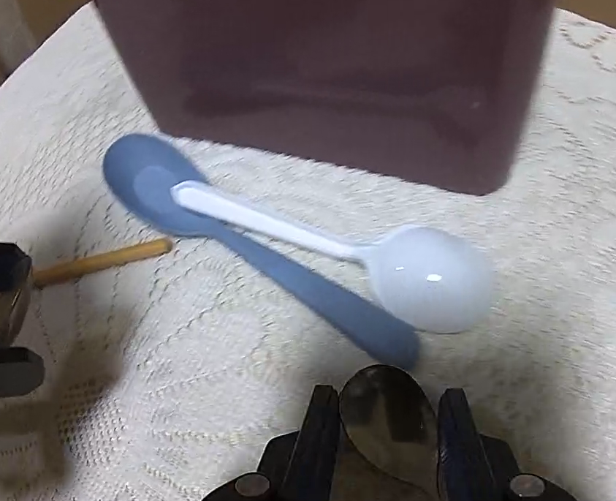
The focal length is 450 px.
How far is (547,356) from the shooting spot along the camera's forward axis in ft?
0.406

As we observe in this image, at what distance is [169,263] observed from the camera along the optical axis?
17.2 centimetres

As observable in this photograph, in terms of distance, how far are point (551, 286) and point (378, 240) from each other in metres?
0.063

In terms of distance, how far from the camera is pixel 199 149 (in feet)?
0.674

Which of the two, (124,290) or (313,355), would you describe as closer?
(313,355)

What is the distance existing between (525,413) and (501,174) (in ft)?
0.289

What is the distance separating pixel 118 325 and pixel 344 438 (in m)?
0.096

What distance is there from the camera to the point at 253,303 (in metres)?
0.156

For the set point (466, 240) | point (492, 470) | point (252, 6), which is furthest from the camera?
point (466, 240)

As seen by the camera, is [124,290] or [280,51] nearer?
[280,51]

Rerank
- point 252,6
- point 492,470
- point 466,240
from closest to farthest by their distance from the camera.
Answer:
point 492,470 < point 252,6 < point 466,240

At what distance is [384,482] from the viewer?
0.377ft

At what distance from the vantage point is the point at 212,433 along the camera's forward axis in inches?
5.22

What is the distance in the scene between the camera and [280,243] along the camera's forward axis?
16.8cm

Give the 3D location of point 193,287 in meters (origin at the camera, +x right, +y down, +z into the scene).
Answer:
(-0.043, 0.013, 0.164)

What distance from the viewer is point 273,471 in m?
0.085

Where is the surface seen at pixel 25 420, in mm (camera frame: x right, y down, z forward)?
(-118, 64, 147)

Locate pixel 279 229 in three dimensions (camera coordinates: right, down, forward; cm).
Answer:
(-1.1, -0.8, 16.7)

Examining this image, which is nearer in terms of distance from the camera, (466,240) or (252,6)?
(252,6)

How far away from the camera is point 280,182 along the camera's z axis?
0.603 feet

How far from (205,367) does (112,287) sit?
5.8cm

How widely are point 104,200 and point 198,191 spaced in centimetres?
6.1

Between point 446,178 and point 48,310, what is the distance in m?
0.175
